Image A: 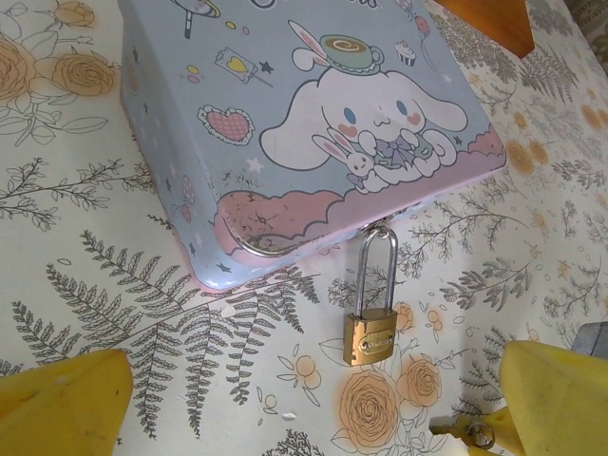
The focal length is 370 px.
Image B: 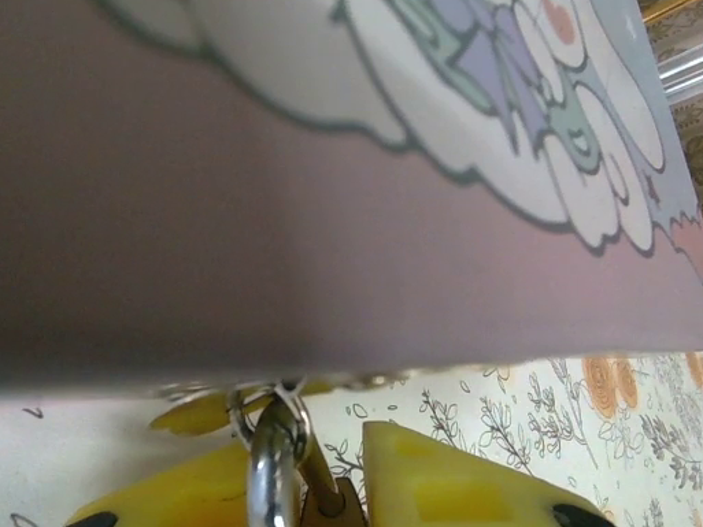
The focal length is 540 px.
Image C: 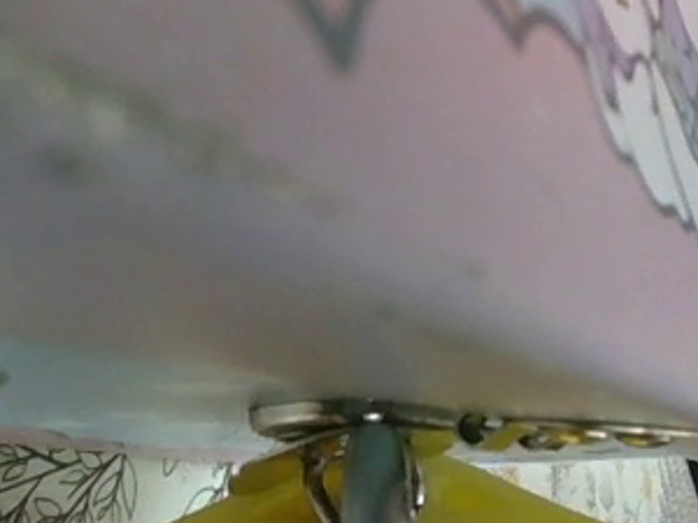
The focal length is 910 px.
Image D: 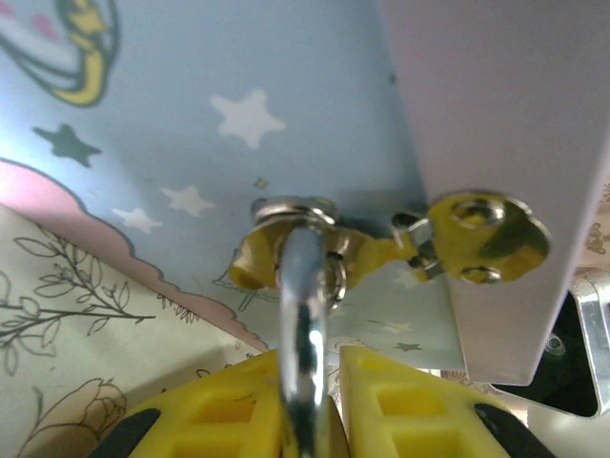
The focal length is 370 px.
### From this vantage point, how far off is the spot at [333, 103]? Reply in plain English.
Seen from the camera, the spot at [333, 103] lies at a depth of 3.7 centimetres.

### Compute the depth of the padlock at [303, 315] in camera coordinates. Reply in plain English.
The distance between the camera and the padlock at [303, 315] comes out to 5.0 centimetres.

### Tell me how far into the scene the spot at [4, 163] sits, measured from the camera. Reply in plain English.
The distance between the camera and the spot at [4, 163] comes out to 4.8 centimetres.

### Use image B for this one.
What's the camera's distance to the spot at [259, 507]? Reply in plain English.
From the lens, the spot at [259, 507] is about 6.4 centimetres away.

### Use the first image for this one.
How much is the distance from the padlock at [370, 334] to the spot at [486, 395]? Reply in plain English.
distance from the padlock at [370, 334] to the spot at [486, 395] is roughly 10.9 centimetres

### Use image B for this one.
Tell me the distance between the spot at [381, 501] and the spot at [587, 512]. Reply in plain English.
Measured point to point, the spot at [381, 501] and the spot at [587, 512] are 2.4 centimetres apart.

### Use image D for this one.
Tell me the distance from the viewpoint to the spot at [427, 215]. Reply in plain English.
The camera sees the spot at [427, 215] at a depth of 4.6 centimetres.

